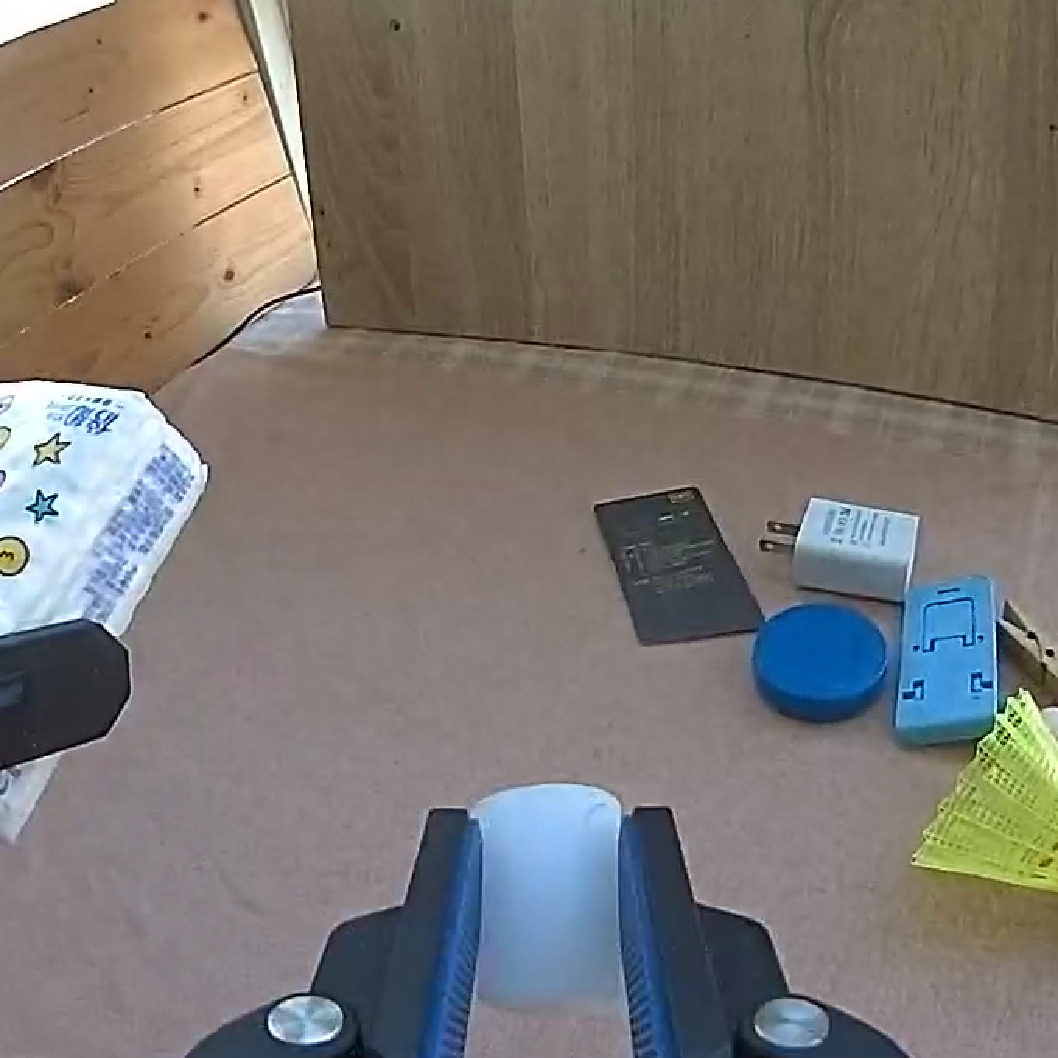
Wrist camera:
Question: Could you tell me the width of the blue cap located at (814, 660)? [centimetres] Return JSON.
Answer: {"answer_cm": 5.0}

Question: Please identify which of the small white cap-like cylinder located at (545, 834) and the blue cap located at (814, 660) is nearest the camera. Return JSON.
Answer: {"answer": "small white cap-like cylinder"}

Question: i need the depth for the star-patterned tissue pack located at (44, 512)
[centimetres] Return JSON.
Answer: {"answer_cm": 13.4}

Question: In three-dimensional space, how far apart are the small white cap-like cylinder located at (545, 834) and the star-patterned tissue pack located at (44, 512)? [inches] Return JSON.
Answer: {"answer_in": 3.5}

